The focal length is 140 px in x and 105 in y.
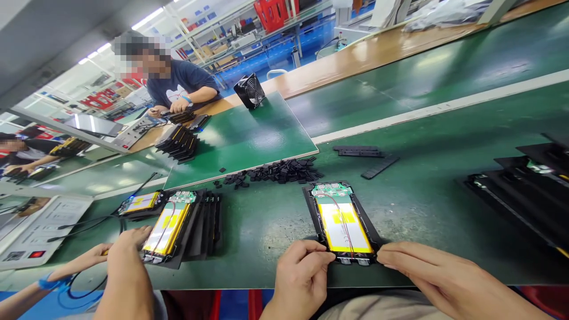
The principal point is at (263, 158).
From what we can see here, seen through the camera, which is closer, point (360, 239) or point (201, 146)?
point (360, 239)

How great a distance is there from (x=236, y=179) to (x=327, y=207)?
0.962ft

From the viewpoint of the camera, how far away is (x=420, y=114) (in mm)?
384

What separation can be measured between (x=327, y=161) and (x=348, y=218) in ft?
0.649

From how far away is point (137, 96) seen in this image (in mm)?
2955

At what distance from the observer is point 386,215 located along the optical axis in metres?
0.279

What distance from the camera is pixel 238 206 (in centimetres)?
40.4

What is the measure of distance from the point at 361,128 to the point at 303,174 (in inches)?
10.54

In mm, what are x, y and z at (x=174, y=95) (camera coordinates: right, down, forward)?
(-673, -631, 1053)

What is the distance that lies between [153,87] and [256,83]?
0.895m

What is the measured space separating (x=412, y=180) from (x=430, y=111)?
11.04 inches

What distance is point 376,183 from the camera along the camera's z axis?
1.046 ft

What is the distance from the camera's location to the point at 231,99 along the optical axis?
1217 millimetres

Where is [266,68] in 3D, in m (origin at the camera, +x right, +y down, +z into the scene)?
(0.101, -3.968, 4.607)

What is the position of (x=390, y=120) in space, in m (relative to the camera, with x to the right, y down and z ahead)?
(0.371, -0.145, 0.405)

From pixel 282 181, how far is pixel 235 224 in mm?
200

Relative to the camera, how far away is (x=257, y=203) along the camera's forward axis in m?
0.391

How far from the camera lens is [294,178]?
391mm

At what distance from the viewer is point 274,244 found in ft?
1.028
